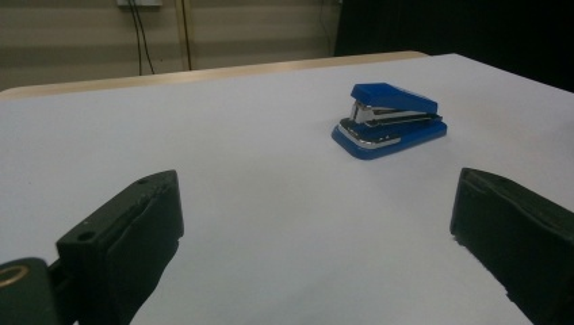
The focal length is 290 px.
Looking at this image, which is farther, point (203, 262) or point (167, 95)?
point (167, 95)

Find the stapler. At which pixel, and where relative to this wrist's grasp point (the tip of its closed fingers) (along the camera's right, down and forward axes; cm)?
(389, 119), offset (9.3, -5.1, 18.4)

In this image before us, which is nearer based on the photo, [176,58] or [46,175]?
[46,175]

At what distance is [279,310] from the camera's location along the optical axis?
16.1cm

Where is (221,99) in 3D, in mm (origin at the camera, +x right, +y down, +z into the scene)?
(-81, -78, 362)

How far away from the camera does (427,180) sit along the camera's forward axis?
26.5cm

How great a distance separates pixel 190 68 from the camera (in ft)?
4.849

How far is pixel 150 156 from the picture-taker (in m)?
0.261

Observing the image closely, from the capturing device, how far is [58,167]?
23.9 centimetres

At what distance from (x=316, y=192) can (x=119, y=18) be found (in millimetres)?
1337

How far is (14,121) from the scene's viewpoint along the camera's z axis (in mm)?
286

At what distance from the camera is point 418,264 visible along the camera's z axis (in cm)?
19.2

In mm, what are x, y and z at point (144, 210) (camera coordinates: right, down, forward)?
(-35, 12, 71)

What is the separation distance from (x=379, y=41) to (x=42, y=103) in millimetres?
1261

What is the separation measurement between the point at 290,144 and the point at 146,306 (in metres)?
0.185

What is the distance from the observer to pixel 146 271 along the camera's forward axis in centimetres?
7.3

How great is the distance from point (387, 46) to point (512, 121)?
0.980 metres

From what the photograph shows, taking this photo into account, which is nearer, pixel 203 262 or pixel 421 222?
pixel 203 262
